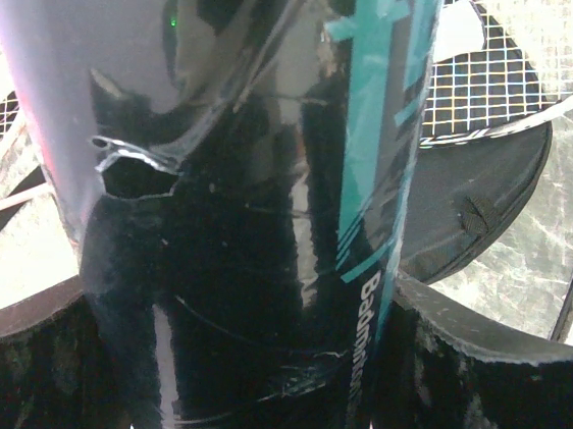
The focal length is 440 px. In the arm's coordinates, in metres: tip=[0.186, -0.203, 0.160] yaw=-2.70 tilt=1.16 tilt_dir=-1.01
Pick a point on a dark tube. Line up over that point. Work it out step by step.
Dark tube: pixel (230, 153)
Going straight down, the gripper lands at: (256, 248)
Gap right in the picture ≈ 0.026 m, after correcting for the viewing angle (in raw pixels, the point is left of the landing spot)
Gap up in the picture ≈ -0.001 m
Picture right, in the arm's axes = (cos(yaw), sin(yaw)) = (cos(-2.70), sin(-2.70)) = (-0.904, -0.427)
Picture up, in the arm's axes = (-sin(yaw), cos(yaw)) = (0.427, -0.904)
Move = gap right × picture right + gap up × picture up = 0.026 × (-0.904, -0.427) + (-0.001) × (0.427, -0.904) = (-0.024, -0.010) m
New position = tip + move = (0.186, -0.203) + (-0.024, -0.010) = (0.162, -0.213) m
Length of the move = √((-0.024)² + (-0.010)²) = 0.026 m
Lined up before the move (within 0.02 m)? 0.026 ≥ 0.02, so no
